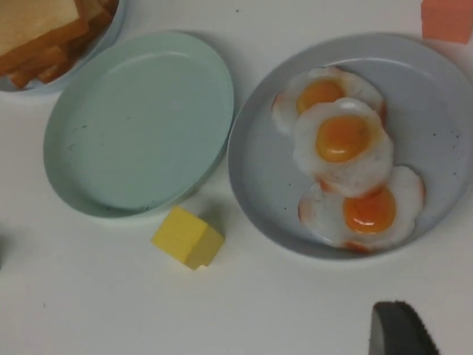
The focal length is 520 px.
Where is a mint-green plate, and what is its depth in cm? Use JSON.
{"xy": [142, 115], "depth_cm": 48.1}
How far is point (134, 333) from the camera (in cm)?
40.7
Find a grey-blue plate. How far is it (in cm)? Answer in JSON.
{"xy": [437, 129], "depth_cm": 38.2}
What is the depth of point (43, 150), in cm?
48.0
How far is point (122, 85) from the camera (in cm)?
50.2
